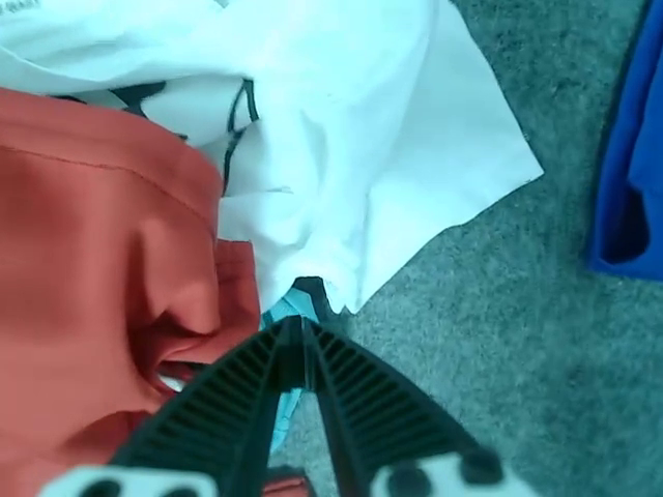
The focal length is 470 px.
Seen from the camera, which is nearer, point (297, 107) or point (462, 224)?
point (297, 107)

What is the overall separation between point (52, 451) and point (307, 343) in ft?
0.302

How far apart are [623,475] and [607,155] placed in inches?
6.03

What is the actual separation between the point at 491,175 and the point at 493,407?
0.106m

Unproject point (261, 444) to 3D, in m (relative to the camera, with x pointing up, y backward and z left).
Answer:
(-0.041, -0.098, 0.015)

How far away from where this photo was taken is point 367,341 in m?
0.208

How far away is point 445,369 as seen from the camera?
21.1 cm

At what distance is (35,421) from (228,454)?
0.086 metres

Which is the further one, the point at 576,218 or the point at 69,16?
the point at 576,218

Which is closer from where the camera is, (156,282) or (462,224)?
(156,282)

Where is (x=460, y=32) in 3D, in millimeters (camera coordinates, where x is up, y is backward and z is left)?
(81, -174, -48)

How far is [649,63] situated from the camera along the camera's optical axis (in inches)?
6.92

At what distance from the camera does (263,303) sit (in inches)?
6.82

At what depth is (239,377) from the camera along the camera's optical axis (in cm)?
10.3

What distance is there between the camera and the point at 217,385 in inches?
3.90

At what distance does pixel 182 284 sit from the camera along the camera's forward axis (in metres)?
0.136

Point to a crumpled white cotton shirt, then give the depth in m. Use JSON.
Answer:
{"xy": [394, 136], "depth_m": 0.176}

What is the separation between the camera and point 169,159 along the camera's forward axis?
0.426ft

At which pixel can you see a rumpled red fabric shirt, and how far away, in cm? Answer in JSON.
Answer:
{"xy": [105, 229], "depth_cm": 12.3}
